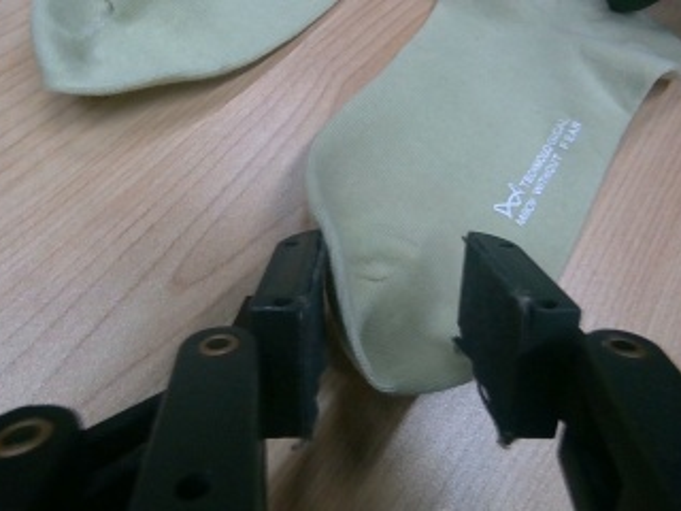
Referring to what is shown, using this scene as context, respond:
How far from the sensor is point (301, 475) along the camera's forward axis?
102 millimetres

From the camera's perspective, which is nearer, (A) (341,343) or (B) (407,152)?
(A) (341,343)

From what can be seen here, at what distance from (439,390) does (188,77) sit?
111 millimetres

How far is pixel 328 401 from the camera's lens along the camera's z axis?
0.356 ft

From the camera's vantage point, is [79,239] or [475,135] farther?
[475,135]

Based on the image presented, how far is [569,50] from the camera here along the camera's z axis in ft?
0.53

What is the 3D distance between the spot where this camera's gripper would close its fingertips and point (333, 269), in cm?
2.1

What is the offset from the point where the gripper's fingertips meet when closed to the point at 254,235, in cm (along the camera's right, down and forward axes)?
(-3.5, -1.3, 0.9)

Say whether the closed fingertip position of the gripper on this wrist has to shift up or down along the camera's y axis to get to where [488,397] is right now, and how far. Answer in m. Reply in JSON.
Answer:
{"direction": "down", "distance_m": 0.018}

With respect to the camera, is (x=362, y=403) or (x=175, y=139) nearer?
(x=362, y=403)

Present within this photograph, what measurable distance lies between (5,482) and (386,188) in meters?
0.09

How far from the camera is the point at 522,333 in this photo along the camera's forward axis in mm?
69

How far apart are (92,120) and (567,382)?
131 millimetres

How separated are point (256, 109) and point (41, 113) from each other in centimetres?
5.8

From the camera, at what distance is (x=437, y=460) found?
0.11 meters

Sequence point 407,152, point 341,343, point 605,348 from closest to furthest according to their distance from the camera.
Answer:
point 605,348
point 341,343
point 407,152

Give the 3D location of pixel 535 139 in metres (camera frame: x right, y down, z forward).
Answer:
(0.062, -0.037, 0.145)

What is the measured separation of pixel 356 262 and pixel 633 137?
0.12 m

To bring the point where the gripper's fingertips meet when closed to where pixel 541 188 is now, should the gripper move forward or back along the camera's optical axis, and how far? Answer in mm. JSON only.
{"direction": "forward", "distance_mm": 25}

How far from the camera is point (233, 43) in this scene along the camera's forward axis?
146 mm

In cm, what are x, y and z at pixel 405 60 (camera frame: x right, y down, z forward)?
(2.1, -6.4, 15.2)

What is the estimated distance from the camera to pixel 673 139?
0.520 feet

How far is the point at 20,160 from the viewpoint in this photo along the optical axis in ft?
0.40

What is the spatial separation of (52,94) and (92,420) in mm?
89

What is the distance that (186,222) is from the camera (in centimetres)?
12.0

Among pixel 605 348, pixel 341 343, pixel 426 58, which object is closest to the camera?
pixel 605 348

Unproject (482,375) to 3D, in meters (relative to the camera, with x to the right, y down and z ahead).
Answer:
(0.026, 0.022, 0.086)
